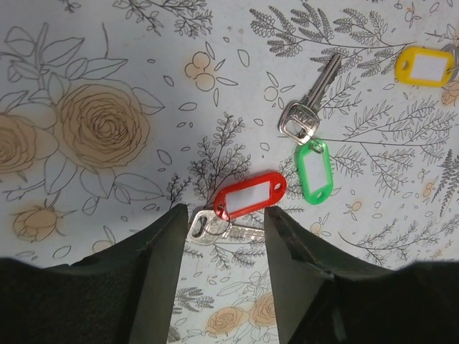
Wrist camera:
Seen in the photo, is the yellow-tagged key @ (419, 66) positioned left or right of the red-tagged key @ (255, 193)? right
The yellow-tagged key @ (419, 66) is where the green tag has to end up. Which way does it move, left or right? right
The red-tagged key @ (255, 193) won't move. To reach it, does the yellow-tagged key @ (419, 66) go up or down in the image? down
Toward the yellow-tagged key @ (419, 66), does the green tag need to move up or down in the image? up
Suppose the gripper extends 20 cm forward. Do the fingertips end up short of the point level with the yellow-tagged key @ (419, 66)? Nope.
